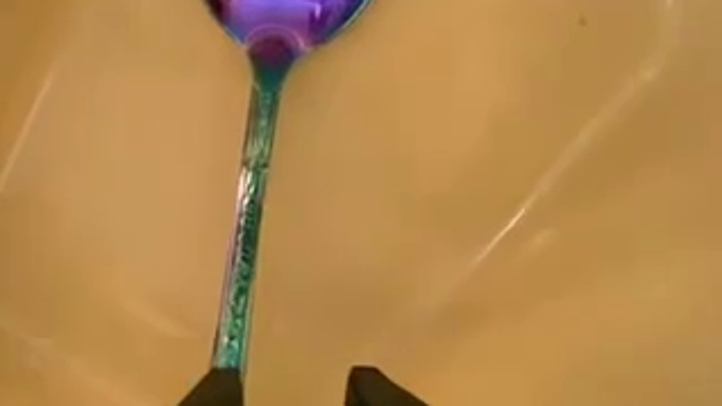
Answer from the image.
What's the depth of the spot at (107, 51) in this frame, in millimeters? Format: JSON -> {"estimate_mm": 169}
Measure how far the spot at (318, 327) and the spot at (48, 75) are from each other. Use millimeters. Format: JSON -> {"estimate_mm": 95}
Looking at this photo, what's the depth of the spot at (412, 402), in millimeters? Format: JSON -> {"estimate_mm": 91}
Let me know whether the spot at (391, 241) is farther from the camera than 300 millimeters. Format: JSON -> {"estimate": false}
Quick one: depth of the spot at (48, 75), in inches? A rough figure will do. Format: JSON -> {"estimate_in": 7}
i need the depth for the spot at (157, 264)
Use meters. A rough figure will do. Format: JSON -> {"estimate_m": 0.19}
